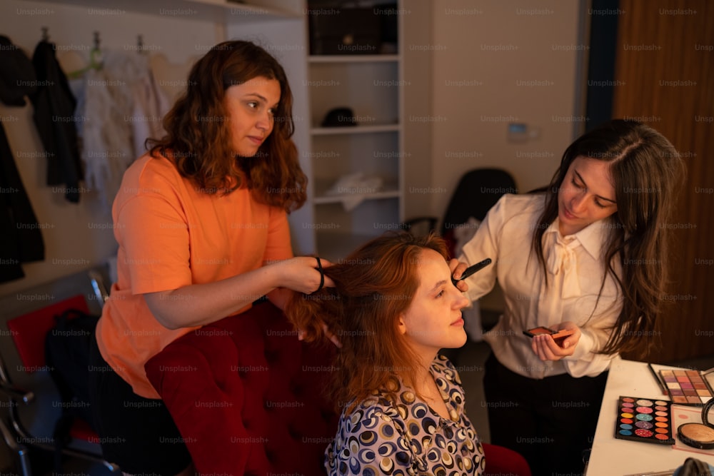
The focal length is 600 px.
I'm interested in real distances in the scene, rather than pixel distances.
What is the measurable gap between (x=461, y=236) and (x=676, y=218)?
1046mm

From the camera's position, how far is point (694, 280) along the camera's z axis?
3.08 meters

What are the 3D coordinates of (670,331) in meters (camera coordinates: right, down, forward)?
(1.63, 0.49, 3.12)

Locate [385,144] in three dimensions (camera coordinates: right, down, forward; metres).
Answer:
(0.17, -0.58, 3.71)

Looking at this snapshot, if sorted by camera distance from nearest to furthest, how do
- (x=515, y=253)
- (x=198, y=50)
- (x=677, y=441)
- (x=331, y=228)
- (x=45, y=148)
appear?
(x=677, y=441), (x=515, y=253), (x=45, y=148), (x=198, y=50), (x=331, y=228)

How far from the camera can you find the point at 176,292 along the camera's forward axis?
1341 millimetres

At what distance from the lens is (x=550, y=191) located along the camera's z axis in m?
1.58

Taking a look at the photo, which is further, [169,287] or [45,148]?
[45,148]

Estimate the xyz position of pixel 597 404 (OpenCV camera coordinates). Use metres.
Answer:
(0.63, 0.44, 1.58)

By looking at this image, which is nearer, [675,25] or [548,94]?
[675,25]

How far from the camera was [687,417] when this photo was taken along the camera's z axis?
4.40ft

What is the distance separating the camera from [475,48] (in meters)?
3.56

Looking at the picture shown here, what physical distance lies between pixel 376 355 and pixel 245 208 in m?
0.55

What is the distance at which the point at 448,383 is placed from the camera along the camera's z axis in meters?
1.48

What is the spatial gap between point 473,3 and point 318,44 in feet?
3.22

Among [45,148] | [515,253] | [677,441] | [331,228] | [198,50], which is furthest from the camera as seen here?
[331,228]

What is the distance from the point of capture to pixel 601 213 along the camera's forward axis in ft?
4.77

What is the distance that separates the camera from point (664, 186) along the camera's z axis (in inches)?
55.7

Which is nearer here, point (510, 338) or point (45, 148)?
point (510, 338)

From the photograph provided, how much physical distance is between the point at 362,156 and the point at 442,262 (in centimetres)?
245

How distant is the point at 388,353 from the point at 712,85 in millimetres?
2387

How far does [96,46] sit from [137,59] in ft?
0.59

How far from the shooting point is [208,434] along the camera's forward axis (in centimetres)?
120
